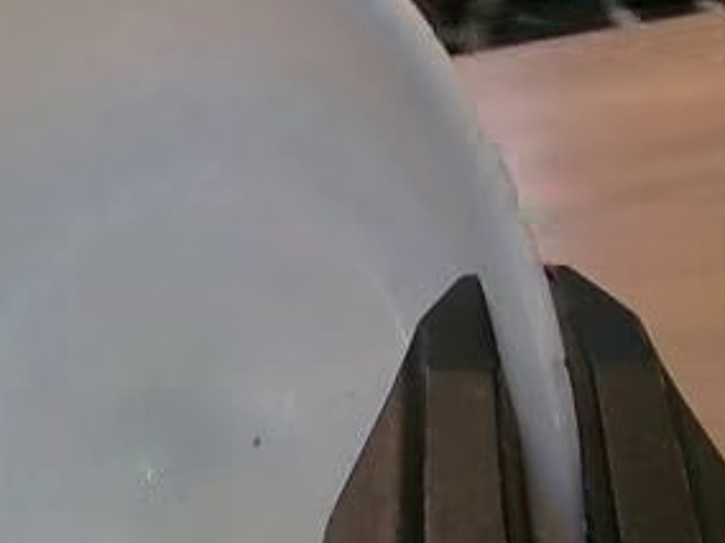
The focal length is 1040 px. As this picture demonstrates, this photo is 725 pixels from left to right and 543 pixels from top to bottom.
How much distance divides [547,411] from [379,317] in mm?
50

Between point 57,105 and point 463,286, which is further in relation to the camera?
point 57,105

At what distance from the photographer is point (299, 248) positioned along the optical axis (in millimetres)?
131

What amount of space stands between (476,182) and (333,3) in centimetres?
2.7

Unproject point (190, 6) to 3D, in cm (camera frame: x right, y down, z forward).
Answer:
(-2.1, -3.2, 12.4)

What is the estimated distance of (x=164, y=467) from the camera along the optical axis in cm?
13.9

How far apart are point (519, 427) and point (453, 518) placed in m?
0.01

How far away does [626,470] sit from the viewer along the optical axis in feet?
0.24

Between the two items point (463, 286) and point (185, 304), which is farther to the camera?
point (185, 304)

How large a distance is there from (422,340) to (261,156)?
2.18 inches

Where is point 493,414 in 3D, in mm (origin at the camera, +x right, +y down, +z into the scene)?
(10, 10, 76)

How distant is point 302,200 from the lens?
130mm

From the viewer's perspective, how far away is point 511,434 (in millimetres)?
79

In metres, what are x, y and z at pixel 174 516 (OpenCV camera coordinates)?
(-0.024, 0.031, 0.138)

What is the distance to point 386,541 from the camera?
71mm

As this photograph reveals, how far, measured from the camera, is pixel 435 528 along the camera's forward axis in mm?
70

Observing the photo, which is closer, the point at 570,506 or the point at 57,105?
the point at 570,506

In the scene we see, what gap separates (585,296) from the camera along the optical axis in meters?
0.09

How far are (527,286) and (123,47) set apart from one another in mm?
75

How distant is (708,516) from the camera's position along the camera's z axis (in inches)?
2.85

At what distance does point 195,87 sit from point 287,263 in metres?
0.03
